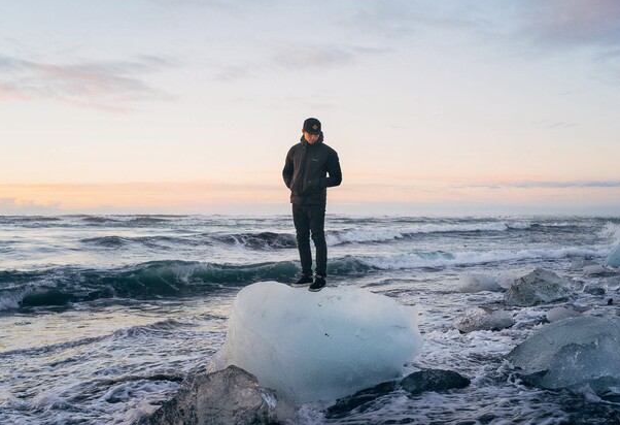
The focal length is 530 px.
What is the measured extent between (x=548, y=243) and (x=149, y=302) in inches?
824

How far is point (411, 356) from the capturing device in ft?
15.5

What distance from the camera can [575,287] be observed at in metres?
9.91

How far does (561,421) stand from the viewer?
349cm

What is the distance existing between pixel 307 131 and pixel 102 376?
3.64 metres

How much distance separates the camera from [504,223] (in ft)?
139

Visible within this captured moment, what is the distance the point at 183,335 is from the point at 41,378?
1918mm

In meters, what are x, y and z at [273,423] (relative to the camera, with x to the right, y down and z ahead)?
(-0.25, 1.44, 3.63)

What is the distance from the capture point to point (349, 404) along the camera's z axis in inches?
159

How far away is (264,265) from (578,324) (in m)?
10.1

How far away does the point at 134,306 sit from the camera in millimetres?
9172

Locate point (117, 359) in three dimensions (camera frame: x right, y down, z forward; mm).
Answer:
(-1957, 1496, 5445)

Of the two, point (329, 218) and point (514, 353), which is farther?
point (329, 218)

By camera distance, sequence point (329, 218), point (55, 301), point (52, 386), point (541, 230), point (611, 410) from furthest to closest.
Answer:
point (329, 218) > point (541, 230) > point (55, 301) > point (52, 386) > point (611, 410)

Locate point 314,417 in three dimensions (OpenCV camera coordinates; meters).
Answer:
(0.03, 1.47, 3.81)

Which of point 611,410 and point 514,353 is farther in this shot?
point 514,353

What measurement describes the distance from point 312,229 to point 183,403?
11.8 ft

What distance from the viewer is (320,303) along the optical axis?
15.0ft

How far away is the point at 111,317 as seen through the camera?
811cm

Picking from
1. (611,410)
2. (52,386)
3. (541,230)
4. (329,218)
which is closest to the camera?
(611,410)

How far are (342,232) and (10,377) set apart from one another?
75.7 ft

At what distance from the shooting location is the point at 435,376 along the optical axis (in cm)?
436

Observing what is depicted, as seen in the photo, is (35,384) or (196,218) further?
(196,218)
